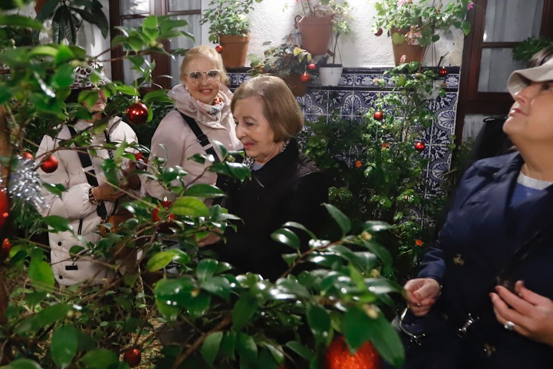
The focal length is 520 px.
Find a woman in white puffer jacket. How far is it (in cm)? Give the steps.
Pixel: (81, 190)
Endpoints: (72, 284), (90, 70)
Size in the image = √((90 − 72)² + (284 − 70)²) = 215 px
Actual size ≈ 87.9 cm
Distance = focal length × actual size / size in the image = 520 × 87.9 / 215 = 212.6 cm
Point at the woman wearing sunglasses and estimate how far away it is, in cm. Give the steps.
Pixel: (195, 121)
Endpoints: (162, 199), (213, 50)
Size in the image = √((213 − 162)² + (199 − 50)²) = 157 px
Actual size ≈ 69.1 cm
Distance = focal length × actual size / size in the image = 520 × 69.1 / 157 = 228.9 cm
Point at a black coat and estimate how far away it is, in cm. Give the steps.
Pixel: (272, 211)
Endpoints: (236, 269), (307, 157)
Size in the image = √((307 − 236)² + (269 − 157)²) = 133 px
Actual size ≈ 42.8 cm
Distance = focal length × actual size / size in the image = 520 × 42.8 / 133 = 167.3 cm
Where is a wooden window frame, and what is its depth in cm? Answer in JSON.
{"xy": [156, 9], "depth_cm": 405.7}
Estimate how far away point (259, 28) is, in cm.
354.9
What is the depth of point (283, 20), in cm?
345.0
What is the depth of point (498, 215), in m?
1.298
